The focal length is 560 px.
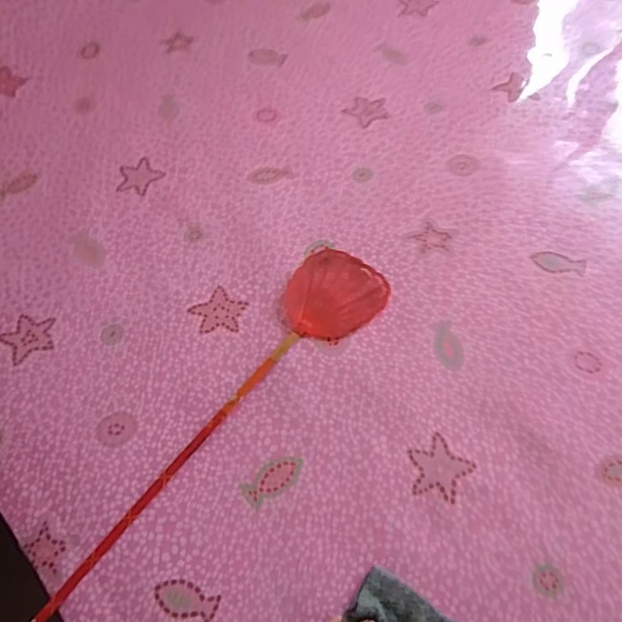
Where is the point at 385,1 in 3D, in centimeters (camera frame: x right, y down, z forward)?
(15.1, -62.0, 115.7)

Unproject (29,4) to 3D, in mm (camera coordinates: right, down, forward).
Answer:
(-532, -578, 1102)

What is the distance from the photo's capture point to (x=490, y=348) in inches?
29.47

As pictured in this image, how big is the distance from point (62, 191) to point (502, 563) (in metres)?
0.860

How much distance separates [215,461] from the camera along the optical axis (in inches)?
26.83

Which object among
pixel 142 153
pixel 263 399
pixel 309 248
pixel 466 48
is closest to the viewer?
pixel 263 399

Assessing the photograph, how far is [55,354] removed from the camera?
77.5cm

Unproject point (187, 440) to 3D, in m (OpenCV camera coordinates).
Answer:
(-0.158, 0.166, 0.702)

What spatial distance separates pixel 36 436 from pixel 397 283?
1.732 ft

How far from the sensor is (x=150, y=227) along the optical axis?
2.927 feet

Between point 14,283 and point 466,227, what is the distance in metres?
0.684

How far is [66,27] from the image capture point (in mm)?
1127

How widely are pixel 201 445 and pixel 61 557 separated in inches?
7.84

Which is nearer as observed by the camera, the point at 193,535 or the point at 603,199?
the point at 193,535

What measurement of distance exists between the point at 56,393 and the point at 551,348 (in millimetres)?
665

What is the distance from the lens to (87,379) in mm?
751

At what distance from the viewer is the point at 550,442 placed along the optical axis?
0.671 metres

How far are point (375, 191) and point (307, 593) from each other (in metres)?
0.602

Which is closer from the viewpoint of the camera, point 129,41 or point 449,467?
point 449,467

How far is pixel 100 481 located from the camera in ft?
2.205

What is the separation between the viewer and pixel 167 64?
1.097m

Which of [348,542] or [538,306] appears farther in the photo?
[538,306]

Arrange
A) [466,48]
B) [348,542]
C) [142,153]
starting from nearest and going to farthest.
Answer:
1. [348,542]
2. [142,153]
3. [466,48]
